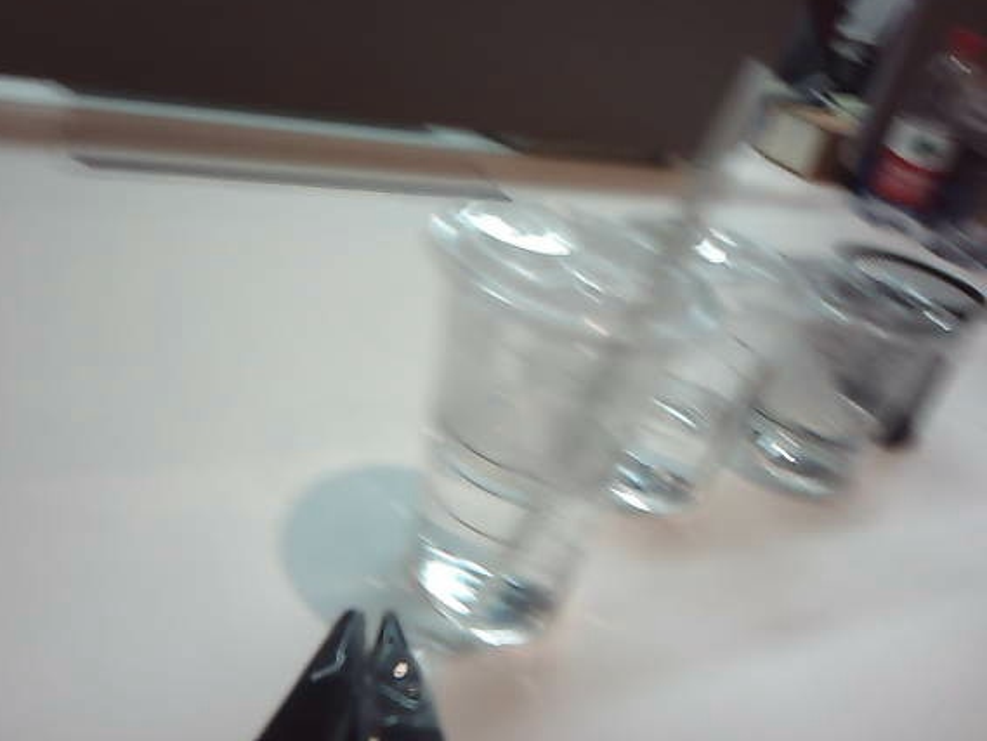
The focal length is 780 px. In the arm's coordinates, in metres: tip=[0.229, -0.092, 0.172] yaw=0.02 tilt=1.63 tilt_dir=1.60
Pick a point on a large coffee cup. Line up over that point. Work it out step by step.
Large coffee cup: at (522, 412)
Where the gripper would land: below the picture
Gap right in the picture ≈ 0.046 m
Gap up in the picture ≈ 0.155 m
Picture right, in the arm's axes = (cos(yaw), sin(yaw)) = (cos(0.02), sin(0.02)) = (1.000, 0.020)
Picture up, in the arm's axes = (-sin(yaw), cos(yaw)) = (-0.020, 1.000)
Move = gap right × picture right + gap up × picture up = 0.046 × (1.000, 0.020) + 0.155 × (-0.020, 1.000) = (0.043, 0.156) m
Goal = tip + move = (0.229, -0.092) + (0.043, 0.156) = (0.272, 0.064) m
Distance to move = √(0.043² + 0.156²) = 0.162 m
Lined up before moving (within 0.02 m)? 0.162 ≥ 0.02, so no
